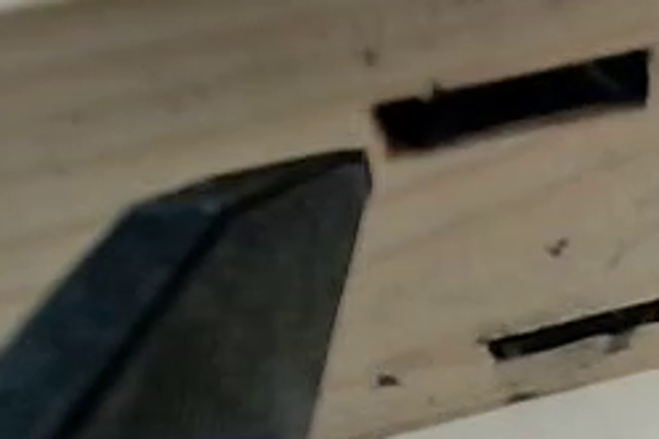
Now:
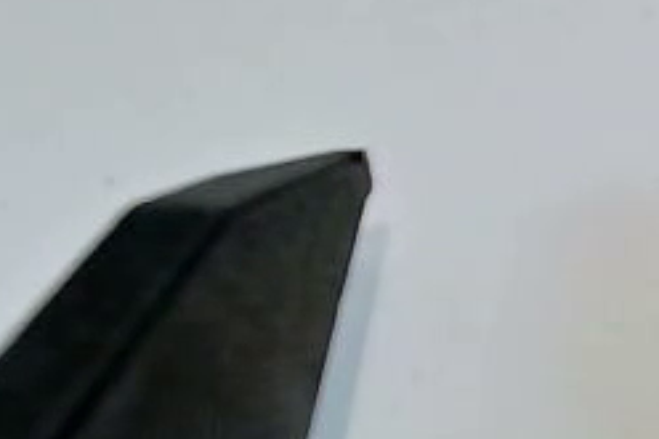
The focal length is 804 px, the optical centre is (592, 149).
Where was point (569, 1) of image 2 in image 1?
out of view
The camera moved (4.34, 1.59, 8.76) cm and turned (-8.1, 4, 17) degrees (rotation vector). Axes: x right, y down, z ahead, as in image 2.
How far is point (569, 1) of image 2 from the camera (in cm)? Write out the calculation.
In image 1: out of view, so can't triangulate
Depth: about 13.0 cm
